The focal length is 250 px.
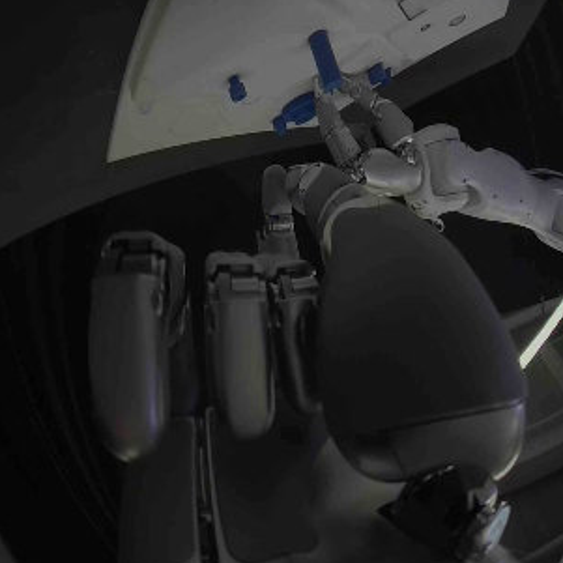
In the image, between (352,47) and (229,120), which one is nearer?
(352,47)

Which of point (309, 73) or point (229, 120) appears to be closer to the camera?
point (309, 73)

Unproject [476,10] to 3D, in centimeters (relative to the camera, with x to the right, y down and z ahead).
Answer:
(21.7, -25.0, 15.7)

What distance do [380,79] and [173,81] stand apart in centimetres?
25.1

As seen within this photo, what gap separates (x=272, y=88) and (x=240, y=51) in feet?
0.298

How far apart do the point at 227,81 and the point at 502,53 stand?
27.05 inches

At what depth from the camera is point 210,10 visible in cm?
9.9

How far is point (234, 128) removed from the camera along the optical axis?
0.306m

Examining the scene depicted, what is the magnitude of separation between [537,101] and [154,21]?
1644 millimetres

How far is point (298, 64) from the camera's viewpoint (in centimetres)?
19.3

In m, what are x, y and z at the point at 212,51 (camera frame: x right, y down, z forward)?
(-0.050, -0.114, 0.132)

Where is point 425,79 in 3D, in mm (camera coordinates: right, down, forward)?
(303, -348, 406)

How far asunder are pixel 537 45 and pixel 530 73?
140 mm

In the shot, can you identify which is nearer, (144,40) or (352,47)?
(144,40)

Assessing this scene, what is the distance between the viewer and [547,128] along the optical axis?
712 mm

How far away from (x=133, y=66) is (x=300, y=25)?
0.382 feet

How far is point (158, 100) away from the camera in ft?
0.575

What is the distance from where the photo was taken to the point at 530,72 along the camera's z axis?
66.3 cm

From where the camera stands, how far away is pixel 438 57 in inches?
11.69

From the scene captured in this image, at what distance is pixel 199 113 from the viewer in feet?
0.741

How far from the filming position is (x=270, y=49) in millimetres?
154
